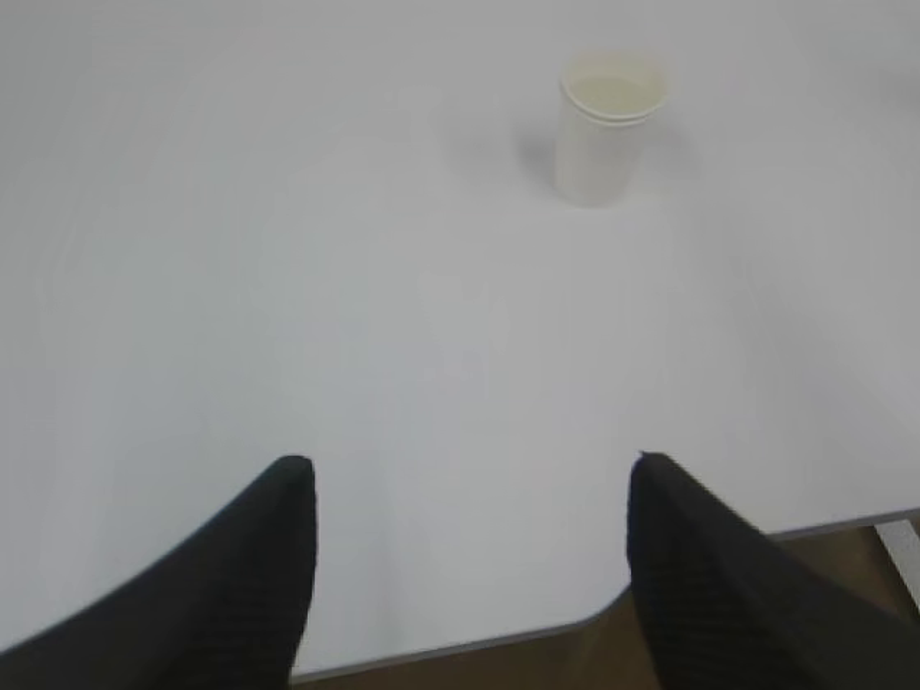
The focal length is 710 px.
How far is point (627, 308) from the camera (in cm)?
44.5
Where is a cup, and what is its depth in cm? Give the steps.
Position in the image: (611, 89)
Opposite edges: (604, 204), (616, 52)
Size in pixels = sqrt((616 - 604)^2 + (204 - 52)^2) = 152 px
Actual size ≈ 9.8 cm
Depth = focal length * actual size / size in pixels = 710 * 9.8 / 152 = 45.8 cm
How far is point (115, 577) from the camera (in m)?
0.336
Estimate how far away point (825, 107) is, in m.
0.583
